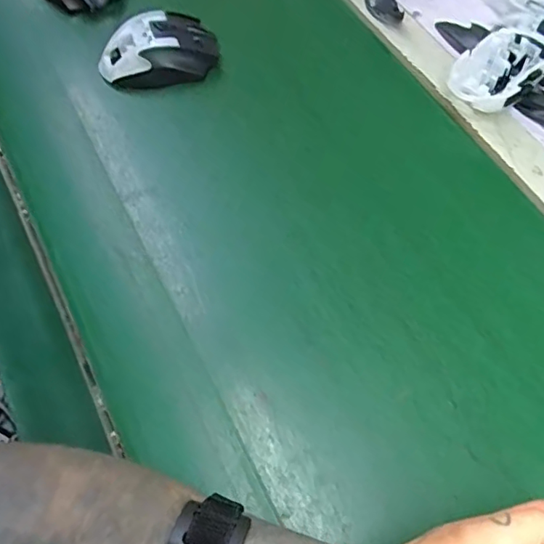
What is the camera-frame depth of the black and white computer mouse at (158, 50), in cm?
50.3
